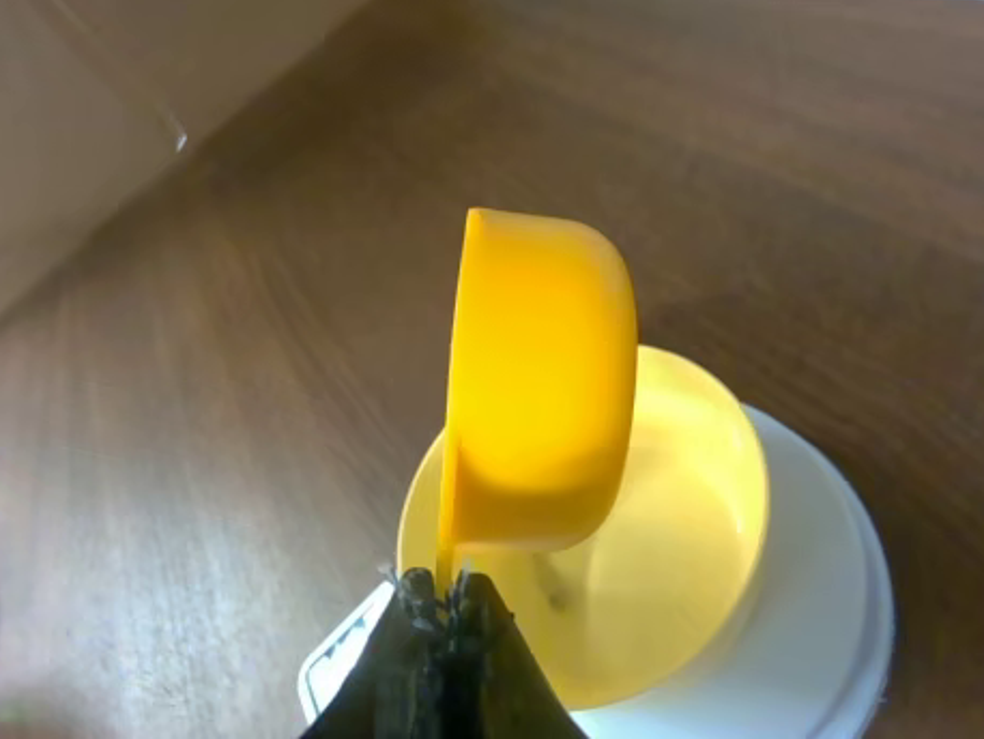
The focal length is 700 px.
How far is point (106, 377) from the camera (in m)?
0.61
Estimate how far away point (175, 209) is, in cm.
77.6
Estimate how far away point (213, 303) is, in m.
0.59
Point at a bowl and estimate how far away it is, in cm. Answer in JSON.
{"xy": [630, 602], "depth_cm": 22.7}
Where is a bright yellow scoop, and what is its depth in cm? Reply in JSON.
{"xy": [544, 329], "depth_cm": 10.0}
